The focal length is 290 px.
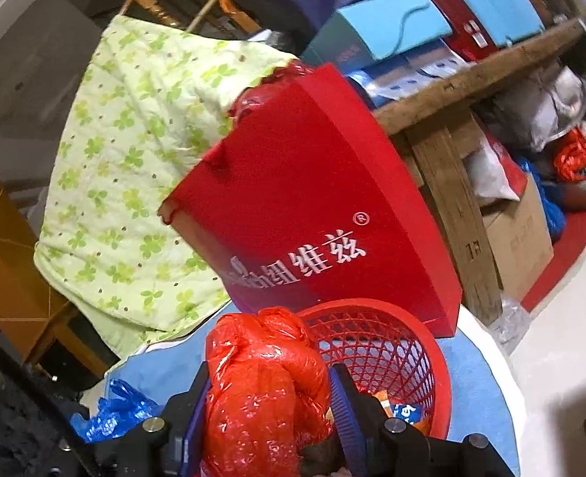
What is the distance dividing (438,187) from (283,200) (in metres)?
0.340

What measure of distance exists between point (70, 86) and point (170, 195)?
353.0 centimetres

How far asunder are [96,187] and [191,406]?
4.430ft

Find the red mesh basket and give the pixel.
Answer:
(398,351)

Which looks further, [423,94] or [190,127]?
[190,127]

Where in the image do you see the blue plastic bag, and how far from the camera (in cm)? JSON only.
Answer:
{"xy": [112, 413], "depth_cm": 15.0}

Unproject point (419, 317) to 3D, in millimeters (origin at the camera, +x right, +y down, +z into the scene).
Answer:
(150, 86, 310)

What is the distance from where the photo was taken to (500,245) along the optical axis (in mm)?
597

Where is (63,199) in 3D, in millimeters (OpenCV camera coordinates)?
(-1085, -246, 1079)

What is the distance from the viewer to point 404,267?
279 millimetres

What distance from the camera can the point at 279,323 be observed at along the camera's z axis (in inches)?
5.02

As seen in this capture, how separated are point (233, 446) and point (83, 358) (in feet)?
4.698

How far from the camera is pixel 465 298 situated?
0.540 m

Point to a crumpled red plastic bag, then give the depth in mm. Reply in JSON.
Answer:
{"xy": [264, 394], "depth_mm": 85}

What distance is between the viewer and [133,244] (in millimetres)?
1138

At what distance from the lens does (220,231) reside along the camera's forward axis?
12.59 inches

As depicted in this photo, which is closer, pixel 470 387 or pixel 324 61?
pixel 470 387

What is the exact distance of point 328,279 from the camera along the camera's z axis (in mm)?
319

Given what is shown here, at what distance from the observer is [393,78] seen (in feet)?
1.461

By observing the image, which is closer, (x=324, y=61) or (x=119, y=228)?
(x=324, y=61)
